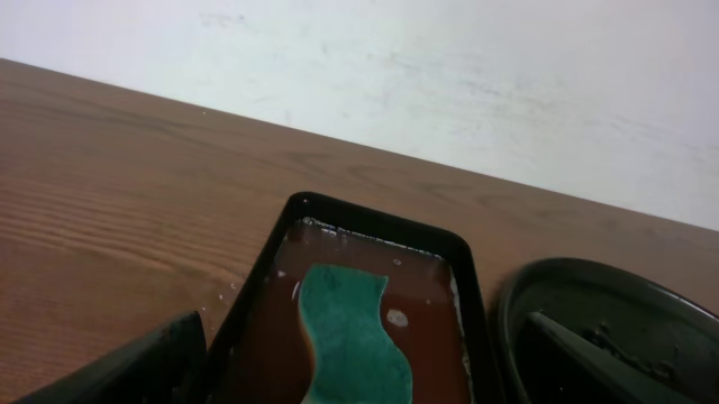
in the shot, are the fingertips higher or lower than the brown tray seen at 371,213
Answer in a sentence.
The fingertips are lower in the shot.

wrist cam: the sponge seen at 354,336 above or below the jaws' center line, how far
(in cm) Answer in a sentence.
To line the gripper up with the sponge seen at 354,336 in its own frame, it must move 12.7 centimeters down.

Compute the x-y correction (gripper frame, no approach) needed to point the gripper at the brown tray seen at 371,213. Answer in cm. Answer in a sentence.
To center the brown tray seen at 371,213 on the tool axis, the gripper moves 0.9 centimeters right and 10.5 centimeters down.

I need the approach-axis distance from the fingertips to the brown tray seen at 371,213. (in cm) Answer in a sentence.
Only counting the approach direction, the brown tray seen at 371,213 is forward of the fingertip plane by 26.4 centimeters.

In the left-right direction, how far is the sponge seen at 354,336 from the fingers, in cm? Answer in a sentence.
To line the gripper up with the sponge seen at 354,336, it needs to move 0.5 centimeters left.

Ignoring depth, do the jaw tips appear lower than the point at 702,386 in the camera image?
No.

